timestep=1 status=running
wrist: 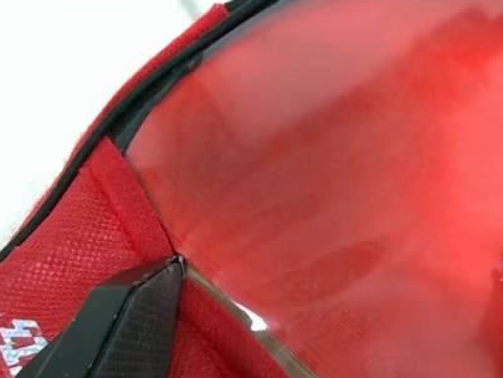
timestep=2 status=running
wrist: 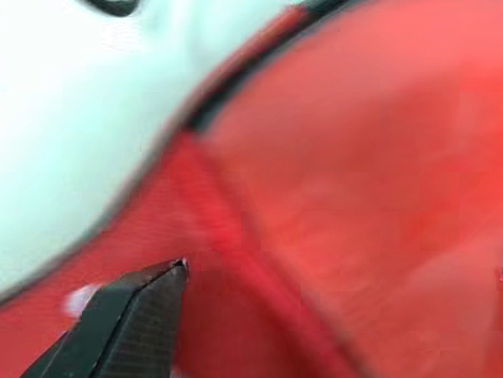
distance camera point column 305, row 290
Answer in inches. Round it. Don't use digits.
Four inches
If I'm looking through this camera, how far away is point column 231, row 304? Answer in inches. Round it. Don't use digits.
Four inches
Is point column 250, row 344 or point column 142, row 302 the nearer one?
Point column 142, row 302
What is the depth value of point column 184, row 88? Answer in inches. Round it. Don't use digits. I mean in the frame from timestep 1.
Five inches
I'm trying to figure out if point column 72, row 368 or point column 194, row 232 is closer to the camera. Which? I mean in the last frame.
Point column 72, row 368
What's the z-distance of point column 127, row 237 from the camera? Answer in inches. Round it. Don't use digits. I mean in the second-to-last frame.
Four inches
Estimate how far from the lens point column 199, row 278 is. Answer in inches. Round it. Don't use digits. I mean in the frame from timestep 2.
Four inches
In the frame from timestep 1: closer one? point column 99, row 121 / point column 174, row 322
Point column 174, row 322
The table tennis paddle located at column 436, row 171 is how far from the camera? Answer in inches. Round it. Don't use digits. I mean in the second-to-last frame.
Four inches
